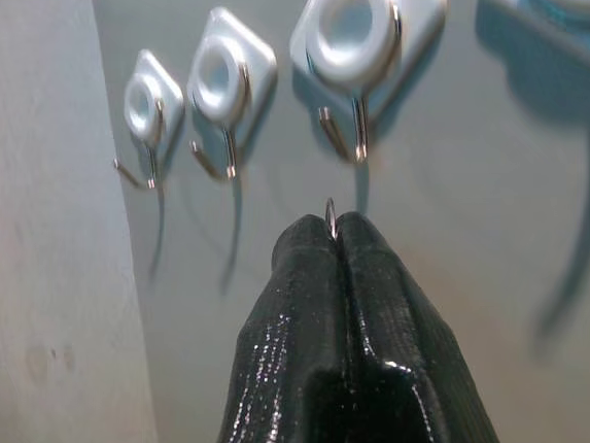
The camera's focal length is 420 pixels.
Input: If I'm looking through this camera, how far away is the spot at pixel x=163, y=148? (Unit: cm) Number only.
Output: 22.3
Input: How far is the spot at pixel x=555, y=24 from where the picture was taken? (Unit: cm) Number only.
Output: 9.3
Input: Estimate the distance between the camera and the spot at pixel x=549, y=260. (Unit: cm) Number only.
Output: 10.5
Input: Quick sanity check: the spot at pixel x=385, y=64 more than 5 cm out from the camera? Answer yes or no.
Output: yes
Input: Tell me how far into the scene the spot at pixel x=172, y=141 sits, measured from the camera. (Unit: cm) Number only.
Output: 21.6
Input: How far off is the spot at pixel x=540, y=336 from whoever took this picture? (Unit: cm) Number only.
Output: 11.0
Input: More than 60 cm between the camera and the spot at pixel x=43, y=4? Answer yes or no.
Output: no
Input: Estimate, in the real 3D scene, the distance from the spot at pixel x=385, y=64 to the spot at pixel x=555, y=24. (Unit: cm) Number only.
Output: 4.5
